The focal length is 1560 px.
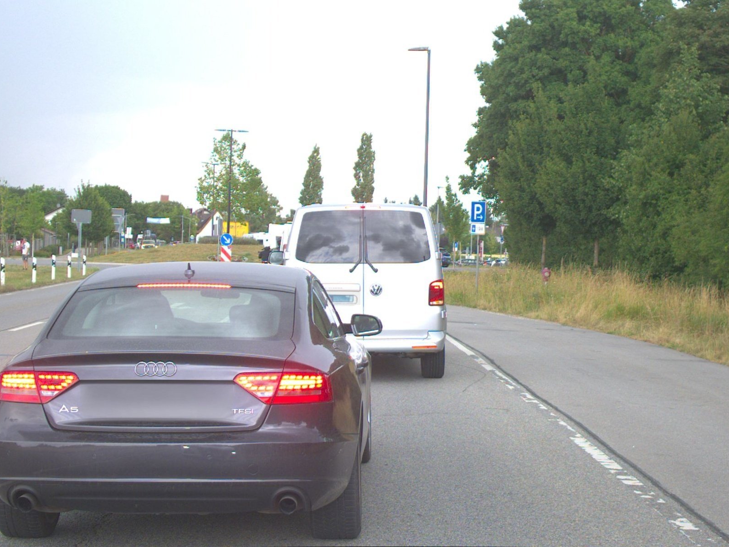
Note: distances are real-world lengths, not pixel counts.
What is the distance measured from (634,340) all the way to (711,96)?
1799cm

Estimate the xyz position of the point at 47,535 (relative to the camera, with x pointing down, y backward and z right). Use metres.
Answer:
(1.28, -7.68, -1.56)

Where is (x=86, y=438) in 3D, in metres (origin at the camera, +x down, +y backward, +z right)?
(0.73, -7.03, -1.25)

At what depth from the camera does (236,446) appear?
7.04 metres

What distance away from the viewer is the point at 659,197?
41.7 meters

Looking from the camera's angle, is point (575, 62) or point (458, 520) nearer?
point (458, 520)

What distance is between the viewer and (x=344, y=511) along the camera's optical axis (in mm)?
7466

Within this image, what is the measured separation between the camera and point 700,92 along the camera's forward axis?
4460 centimetres

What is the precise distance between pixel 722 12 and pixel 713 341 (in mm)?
27473

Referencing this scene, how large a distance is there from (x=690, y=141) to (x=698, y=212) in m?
2.93

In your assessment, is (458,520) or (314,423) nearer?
(314,423)

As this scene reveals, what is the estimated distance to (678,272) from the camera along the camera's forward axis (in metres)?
41.1

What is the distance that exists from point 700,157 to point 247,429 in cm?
3619

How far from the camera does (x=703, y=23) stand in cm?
5074

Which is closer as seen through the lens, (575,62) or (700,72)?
(700,72)

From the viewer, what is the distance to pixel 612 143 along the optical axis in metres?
51.1

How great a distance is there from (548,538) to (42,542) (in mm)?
2620

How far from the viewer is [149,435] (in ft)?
23.2

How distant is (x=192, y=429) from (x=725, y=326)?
70.7 feet

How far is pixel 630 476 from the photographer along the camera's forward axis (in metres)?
10.3

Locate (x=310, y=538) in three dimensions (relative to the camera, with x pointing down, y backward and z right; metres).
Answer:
(1.34, -7.93, -0.27)

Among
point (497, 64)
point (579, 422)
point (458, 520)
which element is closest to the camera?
point (458, 520)

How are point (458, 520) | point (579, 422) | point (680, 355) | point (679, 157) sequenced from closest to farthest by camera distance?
point (458, 520), point (579, 422), point (680, 355), point (679, 157)
